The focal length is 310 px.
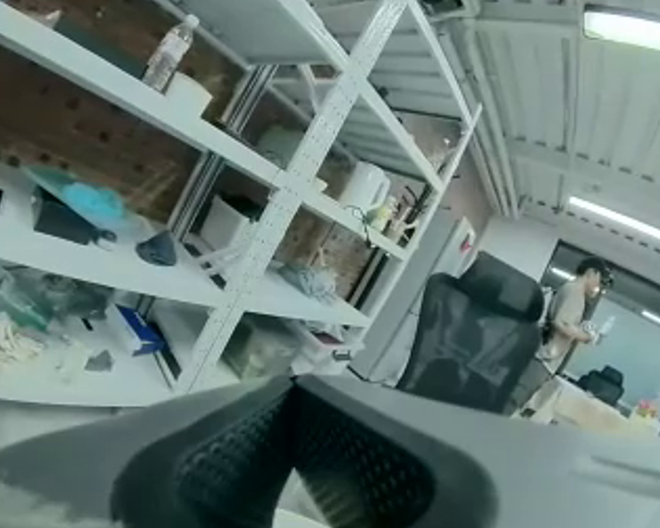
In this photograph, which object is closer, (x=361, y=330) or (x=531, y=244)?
(x=361, y=330)

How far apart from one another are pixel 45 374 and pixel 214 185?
1.012 meters

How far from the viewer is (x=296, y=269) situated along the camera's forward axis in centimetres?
149.4

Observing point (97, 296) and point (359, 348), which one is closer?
point (97, 296)

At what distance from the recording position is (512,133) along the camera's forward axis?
2.971 m

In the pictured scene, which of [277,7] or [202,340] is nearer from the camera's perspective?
[277,7]

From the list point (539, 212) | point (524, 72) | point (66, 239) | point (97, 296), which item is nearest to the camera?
point (66, 239)

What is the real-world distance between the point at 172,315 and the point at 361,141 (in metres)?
1.286

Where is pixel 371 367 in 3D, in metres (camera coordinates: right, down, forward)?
(0.316, 0.770, 2.360)

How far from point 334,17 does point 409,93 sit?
59.5 cm

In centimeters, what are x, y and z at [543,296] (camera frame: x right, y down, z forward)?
(77.1, 13.5, 107.4)

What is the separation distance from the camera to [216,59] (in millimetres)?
1083

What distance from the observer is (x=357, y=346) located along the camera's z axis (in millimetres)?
1606

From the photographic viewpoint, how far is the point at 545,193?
12.355ft

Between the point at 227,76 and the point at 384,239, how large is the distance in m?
1.020

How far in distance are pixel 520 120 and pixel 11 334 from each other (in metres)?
3.763

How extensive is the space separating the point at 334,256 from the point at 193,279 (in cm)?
141.5

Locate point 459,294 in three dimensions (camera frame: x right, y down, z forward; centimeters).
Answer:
(44.9, 11.1, 109.1)

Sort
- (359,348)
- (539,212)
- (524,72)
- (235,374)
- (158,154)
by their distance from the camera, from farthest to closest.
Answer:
1. (539,212)
2. (524,72)
3. (359,348)
4. (235,374)
5. (158,154)

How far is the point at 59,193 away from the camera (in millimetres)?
555

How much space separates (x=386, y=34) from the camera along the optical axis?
2.926 feet

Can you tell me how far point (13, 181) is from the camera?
61.6 cm

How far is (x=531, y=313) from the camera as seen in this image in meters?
1.073
